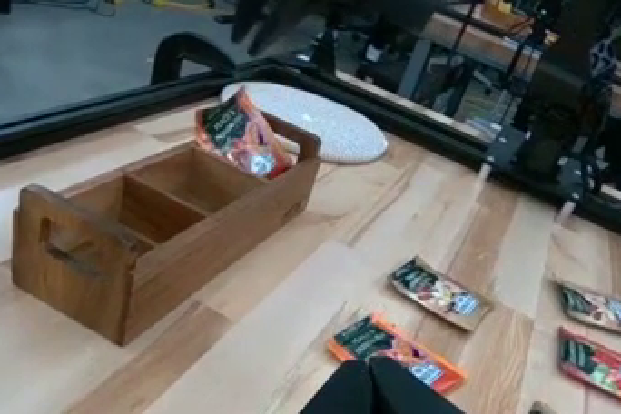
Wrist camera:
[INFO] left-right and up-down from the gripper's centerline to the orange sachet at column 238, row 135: left by 3 inches, then up by 0 inches
